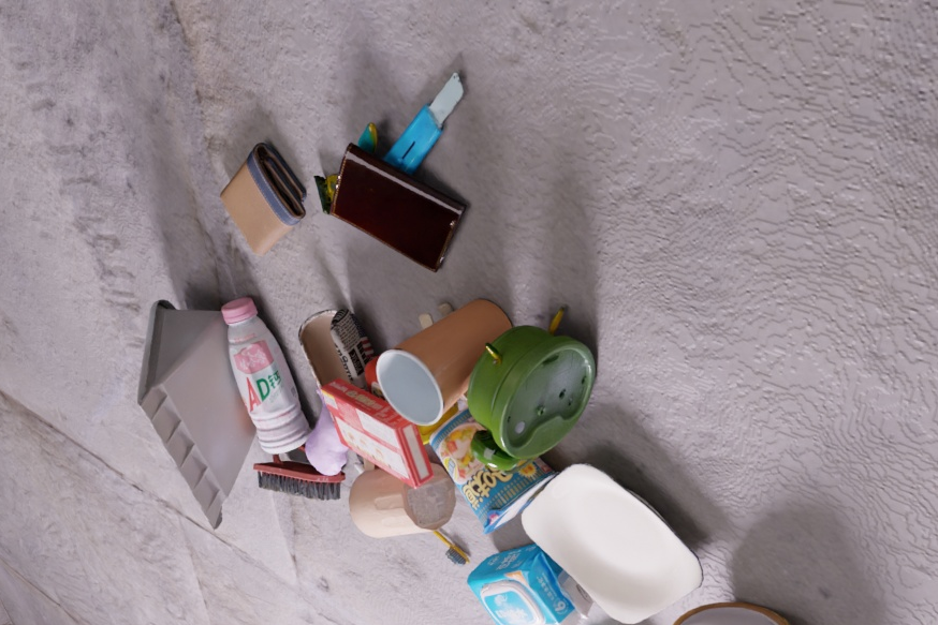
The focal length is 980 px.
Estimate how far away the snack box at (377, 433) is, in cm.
101.4
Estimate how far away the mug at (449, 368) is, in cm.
91.5
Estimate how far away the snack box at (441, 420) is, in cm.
103.2
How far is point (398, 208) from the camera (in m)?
0.91
